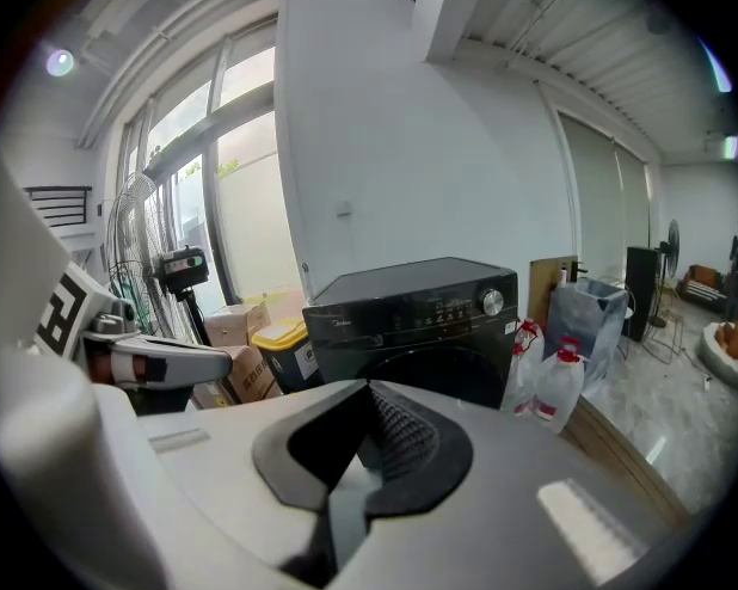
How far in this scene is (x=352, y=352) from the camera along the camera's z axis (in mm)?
471

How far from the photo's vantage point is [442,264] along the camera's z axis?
684mm

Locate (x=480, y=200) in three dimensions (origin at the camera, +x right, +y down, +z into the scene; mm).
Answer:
(761, -647, 1026)

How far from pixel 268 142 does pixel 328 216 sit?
3.731ft

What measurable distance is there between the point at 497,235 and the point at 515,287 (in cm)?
93.1

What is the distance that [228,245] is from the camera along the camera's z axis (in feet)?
4.903

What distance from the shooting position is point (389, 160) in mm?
992

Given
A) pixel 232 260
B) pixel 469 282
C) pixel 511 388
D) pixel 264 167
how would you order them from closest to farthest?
pixel 469 282 < pixel 511 388 < pixel 264 167 < pixel 232 260

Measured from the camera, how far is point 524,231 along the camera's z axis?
1.062 m

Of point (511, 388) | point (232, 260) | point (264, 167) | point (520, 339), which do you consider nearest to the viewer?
point (511, 388)

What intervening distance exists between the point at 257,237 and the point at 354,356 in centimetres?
154.6

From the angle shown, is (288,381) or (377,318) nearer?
(377,318)

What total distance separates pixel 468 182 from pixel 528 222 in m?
0.583

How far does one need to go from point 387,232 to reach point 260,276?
4.081ft

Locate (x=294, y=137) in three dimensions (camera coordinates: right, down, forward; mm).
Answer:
(-517, -1090, 955)

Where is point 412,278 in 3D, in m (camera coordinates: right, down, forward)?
(0.135, -0.050, 0.544)

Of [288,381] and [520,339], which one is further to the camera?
[288,381]

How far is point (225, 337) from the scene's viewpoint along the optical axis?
45.37 inches

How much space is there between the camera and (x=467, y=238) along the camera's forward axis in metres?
1.091

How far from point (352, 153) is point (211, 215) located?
60.47 inches

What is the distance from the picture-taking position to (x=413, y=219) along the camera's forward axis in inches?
42.49

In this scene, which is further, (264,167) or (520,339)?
(264,167)

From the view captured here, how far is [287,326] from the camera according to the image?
115.1 cm
